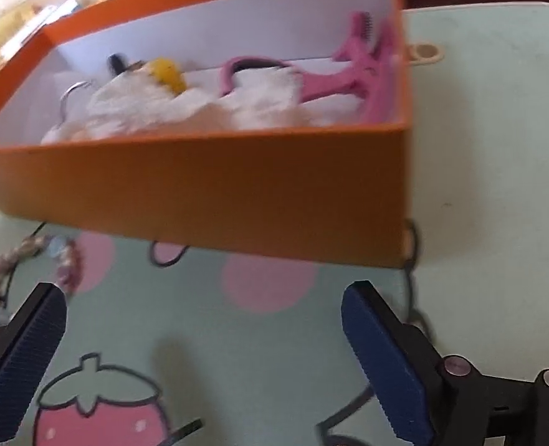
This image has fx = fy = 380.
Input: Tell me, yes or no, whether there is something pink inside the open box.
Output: Yes, there is.
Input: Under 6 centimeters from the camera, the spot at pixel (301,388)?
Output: no
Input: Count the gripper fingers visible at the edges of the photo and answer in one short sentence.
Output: There are two gripper fingers visible.
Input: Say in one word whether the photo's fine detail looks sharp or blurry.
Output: Blurry
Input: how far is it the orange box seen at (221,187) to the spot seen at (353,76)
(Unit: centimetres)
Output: 9.0 centimeters
